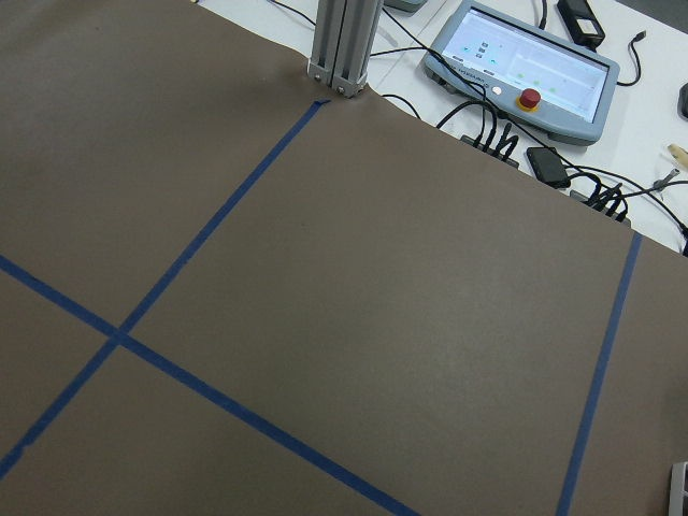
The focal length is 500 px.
Camera distance of pixel [406, 259] (centimeters)?
50.7
Compare the depth of pixel [601, 245] and pixel [497, 366]; which is closer to the camera?
pixel [497, 366]
Which sits further from the lens, pixel [473, 120] or pixel [246, 130]?
pixel [473, 120]
pixel [517, 438] vs pixel [511, 176], which is further away
pixel [511, 176]
What is the true 3D distance from pixel [473, 120] to pixel [406, 259] (centimeters)?
36.5
